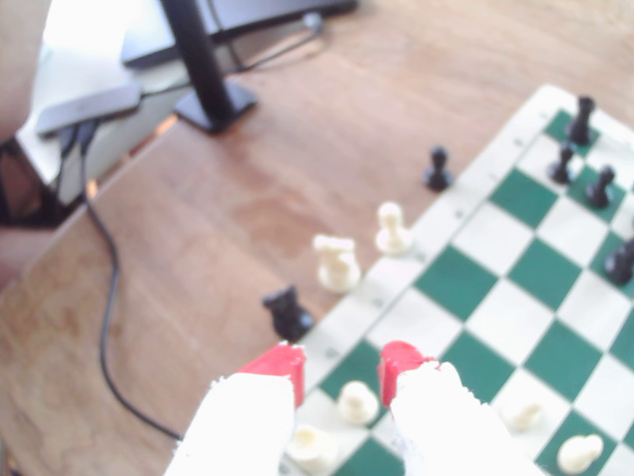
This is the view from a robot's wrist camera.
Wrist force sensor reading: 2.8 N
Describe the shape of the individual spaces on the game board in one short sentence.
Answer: The spaces on the board are square.
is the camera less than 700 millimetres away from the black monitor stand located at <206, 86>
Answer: yes
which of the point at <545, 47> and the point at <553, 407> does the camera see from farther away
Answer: point at <545, 47>
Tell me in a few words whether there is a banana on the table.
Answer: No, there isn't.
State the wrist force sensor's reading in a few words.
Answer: 2.8 N
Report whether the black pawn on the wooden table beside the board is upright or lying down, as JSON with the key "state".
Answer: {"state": "upright"}
